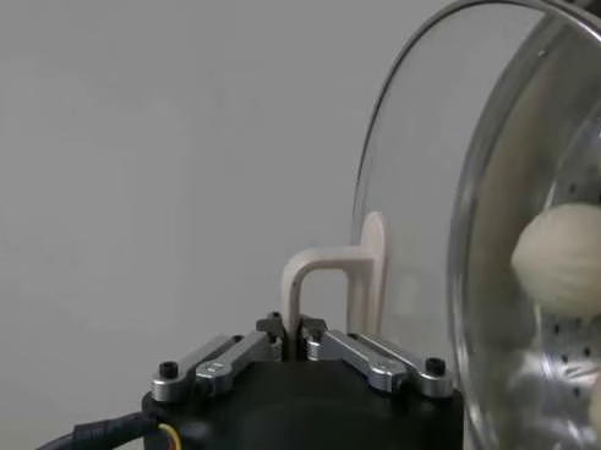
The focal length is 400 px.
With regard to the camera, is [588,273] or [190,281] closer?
[588,273]

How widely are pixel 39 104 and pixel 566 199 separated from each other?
0.58m

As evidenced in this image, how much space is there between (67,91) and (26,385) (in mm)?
409

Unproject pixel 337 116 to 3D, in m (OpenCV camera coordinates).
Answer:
(0.043, -0.131, 0.493)

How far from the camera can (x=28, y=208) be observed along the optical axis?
50.5 centimetres

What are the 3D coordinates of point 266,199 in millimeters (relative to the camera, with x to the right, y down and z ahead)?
(-44, -31, 502)

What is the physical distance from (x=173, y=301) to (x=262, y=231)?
151 millimetres

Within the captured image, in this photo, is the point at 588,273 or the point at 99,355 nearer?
the point at 588,273

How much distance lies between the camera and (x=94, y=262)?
0.51 m

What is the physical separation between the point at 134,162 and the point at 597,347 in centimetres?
49.8

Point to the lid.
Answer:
(410, 184)

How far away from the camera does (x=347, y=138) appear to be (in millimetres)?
495

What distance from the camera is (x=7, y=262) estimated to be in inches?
20.14

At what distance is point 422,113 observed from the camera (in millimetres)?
497

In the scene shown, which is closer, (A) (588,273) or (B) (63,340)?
(A) (588,273)

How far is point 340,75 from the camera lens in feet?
1.60

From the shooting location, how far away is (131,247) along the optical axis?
51.0 centimetres

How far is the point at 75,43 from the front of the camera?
0.49 metres
